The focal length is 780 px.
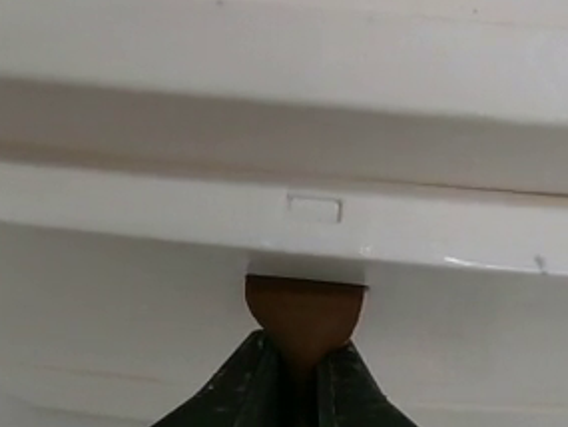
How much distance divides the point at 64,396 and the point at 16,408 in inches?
1.77

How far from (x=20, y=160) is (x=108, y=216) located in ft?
0.058

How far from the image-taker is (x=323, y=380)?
0.378 feet

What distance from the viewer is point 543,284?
125 mm

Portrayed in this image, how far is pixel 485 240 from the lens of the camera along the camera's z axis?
0.122 meters

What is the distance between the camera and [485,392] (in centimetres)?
21.0

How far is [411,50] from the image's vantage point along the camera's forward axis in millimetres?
118

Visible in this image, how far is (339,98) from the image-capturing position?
0.115 metres

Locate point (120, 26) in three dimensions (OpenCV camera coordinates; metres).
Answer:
(-0.024, -0.028, 0.121)

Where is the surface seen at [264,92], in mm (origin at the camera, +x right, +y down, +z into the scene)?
(-3, -17, 115)

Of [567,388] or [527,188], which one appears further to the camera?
[567,388]

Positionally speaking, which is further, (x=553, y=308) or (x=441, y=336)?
(x=441, y=336)

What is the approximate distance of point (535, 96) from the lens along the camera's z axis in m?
0.114

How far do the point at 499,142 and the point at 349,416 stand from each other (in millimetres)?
48

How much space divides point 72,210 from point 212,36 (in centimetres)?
3.5

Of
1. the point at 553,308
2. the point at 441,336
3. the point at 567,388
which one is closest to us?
the point at 553,308

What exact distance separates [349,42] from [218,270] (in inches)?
1.77

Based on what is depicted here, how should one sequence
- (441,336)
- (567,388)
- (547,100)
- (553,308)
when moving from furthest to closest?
(567,388), (441,336), (553,308), (547,100)

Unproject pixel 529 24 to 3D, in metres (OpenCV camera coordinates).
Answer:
(0.038, -0.029, 0.121)

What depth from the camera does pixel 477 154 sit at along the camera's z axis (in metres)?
0.119

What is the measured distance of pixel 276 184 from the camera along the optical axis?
0.418 ft

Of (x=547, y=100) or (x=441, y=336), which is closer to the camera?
(x=547, y=100)
